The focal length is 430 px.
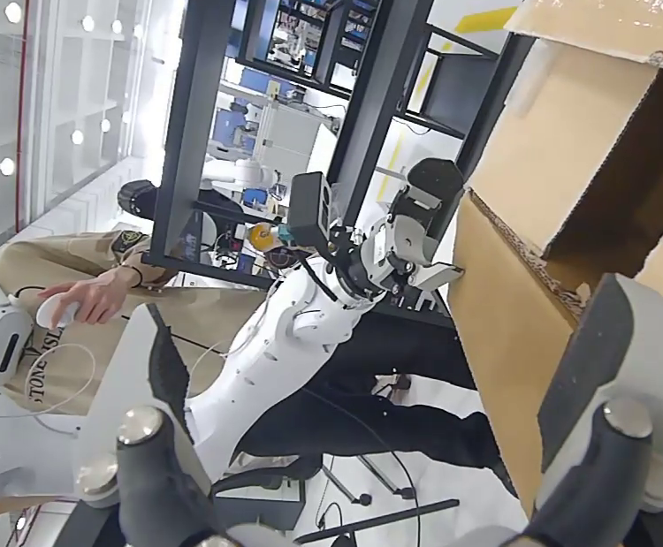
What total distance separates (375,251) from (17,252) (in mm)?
847

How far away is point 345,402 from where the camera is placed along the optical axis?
0.913m

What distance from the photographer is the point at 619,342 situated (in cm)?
7.7

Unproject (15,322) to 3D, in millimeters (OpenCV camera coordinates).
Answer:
(-545, 86, 802)

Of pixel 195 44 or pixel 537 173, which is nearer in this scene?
pixel 537 173

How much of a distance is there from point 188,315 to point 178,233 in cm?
18.0

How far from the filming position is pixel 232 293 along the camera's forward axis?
936 millimetres

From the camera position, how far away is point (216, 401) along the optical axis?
23.57 inches

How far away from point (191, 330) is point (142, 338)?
825mm

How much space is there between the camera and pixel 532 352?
0.242 metres

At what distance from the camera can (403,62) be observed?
2.205 feet

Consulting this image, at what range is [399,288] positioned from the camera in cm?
42.2

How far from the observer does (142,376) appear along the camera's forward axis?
96mm

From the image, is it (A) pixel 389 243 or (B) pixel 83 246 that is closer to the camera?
(A) pixel 389 243

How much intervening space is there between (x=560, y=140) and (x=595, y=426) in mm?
249

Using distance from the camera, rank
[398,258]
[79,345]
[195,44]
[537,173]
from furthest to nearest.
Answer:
1. [79,345]
2. [195,44]
3. [398,258]
4. [537,173]

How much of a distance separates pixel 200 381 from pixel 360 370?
0.330 metres

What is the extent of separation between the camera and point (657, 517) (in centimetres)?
7.0

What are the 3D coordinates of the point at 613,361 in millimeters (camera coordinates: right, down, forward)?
(53, 18, 75)

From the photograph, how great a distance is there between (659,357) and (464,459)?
1.090 meters

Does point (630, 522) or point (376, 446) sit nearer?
point (630, 522)

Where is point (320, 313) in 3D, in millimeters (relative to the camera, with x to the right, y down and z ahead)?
(-14, 50, 508)

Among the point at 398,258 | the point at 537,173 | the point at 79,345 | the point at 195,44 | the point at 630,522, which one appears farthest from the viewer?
the point at 79,345
